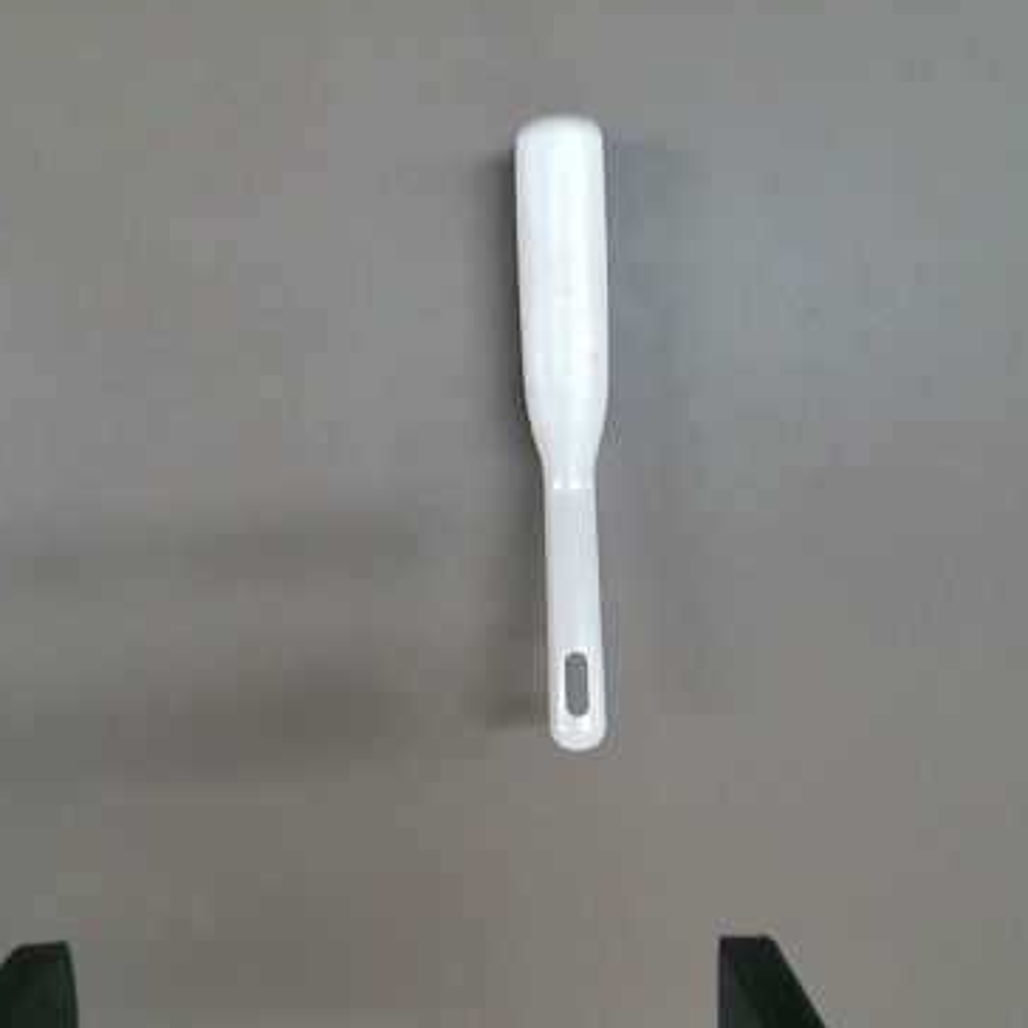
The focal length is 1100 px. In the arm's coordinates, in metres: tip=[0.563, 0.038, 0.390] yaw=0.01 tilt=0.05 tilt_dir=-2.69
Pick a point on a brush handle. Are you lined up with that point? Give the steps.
Brush handle: pixel (560, 190)
Going straight down, the gripper lands at: (475, 574)
Offset right in the image ≈ 0.040 m
Offset up in the image ≈ 0.177 m
Image right, in the arm's axes = (cos(yaw), sin(yaw)) = (cos(0.01), sin(0.01)) = (1.000, 0.010)
Image up, in the arm's axes = (-sin(yaw), cos(yaw)) = (-0.010, 1.000)
Move = offset right × image right + offset up × image up = 0.040 × (1.000, 0.010) + 0.177 × (-0.010, 1.000) = (0.038, 0.177) m
Goal = tip + move = (0.563, 0.038) + (0.038, 0.177) = (0.601, 0.215) m
Distance to move = √(0.038² + 0.177²) = 0.181 m
Lined up (within 0.02 m)? 0.181 ≥ 0.02, so no
